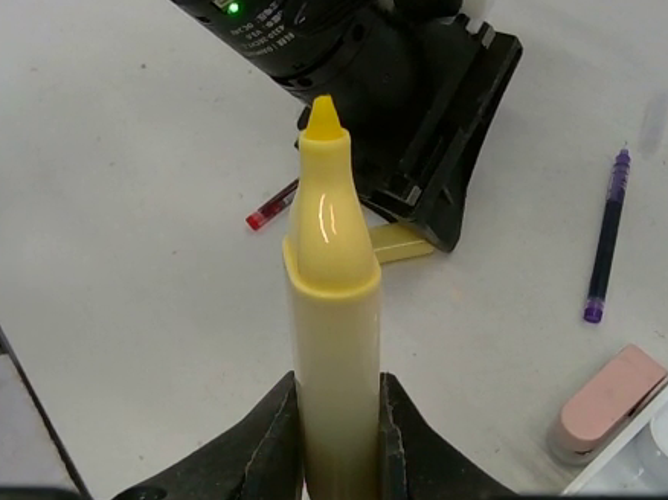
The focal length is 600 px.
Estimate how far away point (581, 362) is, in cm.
32.0
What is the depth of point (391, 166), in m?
0.272
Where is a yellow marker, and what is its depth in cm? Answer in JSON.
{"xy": [328, 253], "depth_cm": 8.6}
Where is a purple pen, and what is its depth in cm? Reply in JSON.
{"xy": [619, 173], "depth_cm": 35.5}
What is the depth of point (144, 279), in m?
0.411
